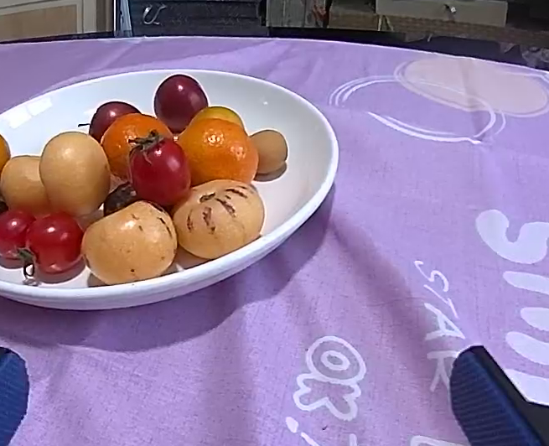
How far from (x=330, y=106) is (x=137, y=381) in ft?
0.936

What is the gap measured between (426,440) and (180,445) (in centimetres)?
9.6

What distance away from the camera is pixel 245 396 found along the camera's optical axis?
201 millimetres

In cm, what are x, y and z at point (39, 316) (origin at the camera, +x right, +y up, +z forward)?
(-11.6, -4.7, 23.4)

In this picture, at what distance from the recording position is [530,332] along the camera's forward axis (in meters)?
0.226

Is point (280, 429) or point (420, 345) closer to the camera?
point (280, 429)

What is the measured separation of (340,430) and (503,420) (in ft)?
0.398

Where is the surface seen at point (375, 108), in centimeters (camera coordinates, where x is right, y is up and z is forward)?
(8.7, 9.7, 42.5)

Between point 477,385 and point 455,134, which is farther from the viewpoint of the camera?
point 455,134

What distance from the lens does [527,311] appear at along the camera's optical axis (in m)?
0.238

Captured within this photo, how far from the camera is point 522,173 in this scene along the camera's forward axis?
0.341 metres

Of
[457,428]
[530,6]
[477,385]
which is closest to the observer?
[477,385]

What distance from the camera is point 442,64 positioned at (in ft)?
1.707

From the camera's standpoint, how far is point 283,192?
0.302 m

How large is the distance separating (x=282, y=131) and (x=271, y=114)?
2.1 centimetres

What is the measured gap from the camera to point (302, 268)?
265 mm

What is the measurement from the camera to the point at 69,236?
0.240 meters

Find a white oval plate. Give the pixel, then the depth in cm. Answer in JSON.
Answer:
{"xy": [295, 135], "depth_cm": 33.5}
